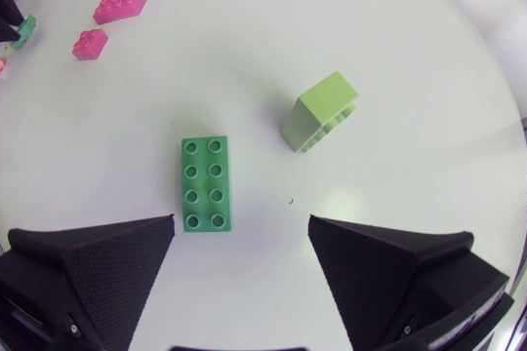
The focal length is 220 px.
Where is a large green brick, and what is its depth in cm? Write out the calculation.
Location: (205, 183)
Opposite edges: (203, 138), (206, 231)
Span in pixels = √((206 − 203)² + (231 − 138)²) = 93 px
True span ≈ 6.1 cm
Distance = focal length × true span ÷ span in pixels = 220 × 6.1 ÷ 93 = 14.4 cm
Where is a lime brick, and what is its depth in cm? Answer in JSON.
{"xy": [320, 112], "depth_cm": 10.3}
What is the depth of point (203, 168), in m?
0.142
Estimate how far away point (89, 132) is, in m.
0.169
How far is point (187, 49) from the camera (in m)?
0.182
